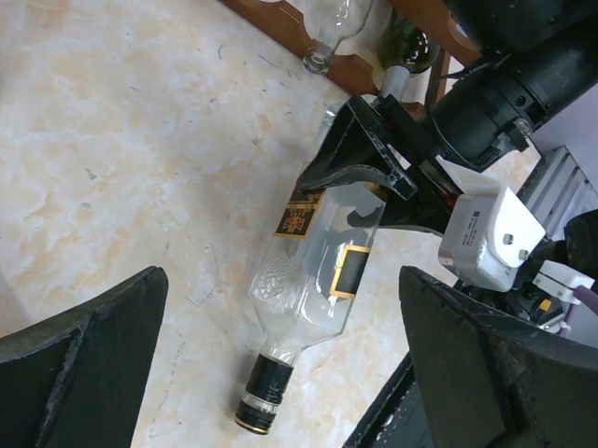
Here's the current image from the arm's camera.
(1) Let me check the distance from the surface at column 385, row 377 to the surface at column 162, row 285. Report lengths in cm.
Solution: 31.5 centimeters.
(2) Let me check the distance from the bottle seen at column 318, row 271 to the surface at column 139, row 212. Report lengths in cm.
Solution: 15.1 centimeters.
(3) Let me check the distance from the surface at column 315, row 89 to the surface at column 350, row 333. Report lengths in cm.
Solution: 27.0 centimeters.
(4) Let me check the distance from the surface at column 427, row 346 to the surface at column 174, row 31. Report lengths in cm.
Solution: 38.1 centimeters.
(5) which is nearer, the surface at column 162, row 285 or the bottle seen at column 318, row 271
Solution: The surface at column 162, row 285.
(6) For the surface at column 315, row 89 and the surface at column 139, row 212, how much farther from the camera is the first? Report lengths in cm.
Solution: 13.9 centimeters.
